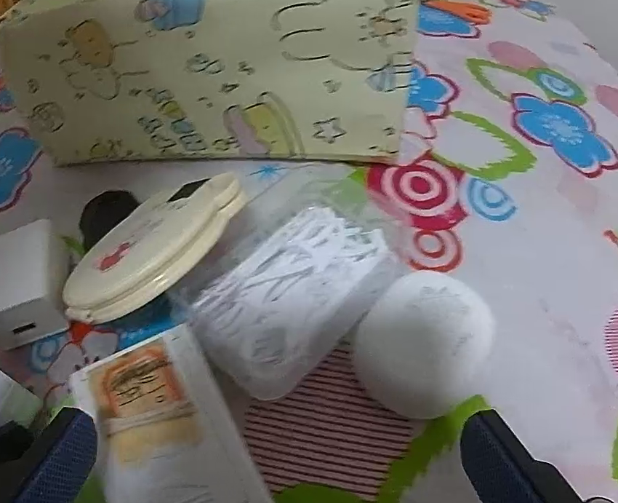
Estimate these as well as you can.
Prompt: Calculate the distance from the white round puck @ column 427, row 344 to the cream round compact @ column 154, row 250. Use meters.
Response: Estimated: 0.097 m.

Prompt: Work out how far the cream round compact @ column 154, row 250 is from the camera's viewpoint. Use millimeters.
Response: Estimated at 146 mm.

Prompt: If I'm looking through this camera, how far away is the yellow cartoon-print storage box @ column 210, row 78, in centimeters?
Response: Maybe 18.3 cm.

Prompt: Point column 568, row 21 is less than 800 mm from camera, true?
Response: yes

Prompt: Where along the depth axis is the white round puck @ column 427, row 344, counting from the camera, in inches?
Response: Its depth is about 5.7 in.

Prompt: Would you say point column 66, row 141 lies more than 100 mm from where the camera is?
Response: yes

